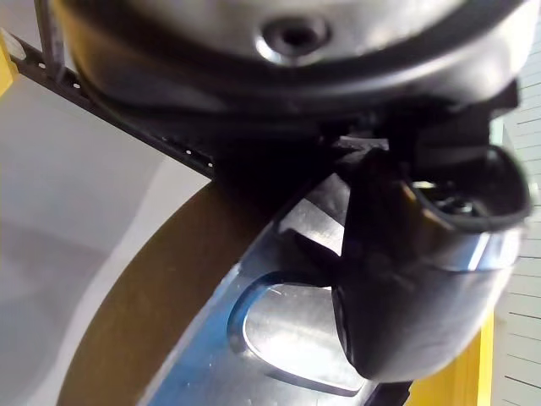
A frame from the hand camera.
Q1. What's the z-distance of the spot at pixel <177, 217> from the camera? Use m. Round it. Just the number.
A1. 0.07

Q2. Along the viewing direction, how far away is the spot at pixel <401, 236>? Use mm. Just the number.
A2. 52

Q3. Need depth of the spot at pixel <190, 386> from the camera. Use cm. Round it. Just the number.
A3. 7

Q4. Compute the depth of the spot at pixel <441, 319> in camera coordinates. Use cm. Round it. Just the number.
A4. 6

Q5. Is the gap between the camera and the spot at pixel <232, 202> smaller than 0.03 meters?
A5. No.

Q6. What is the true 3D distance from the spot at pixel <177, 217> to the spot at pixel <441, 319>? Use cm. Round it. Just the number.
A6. 7

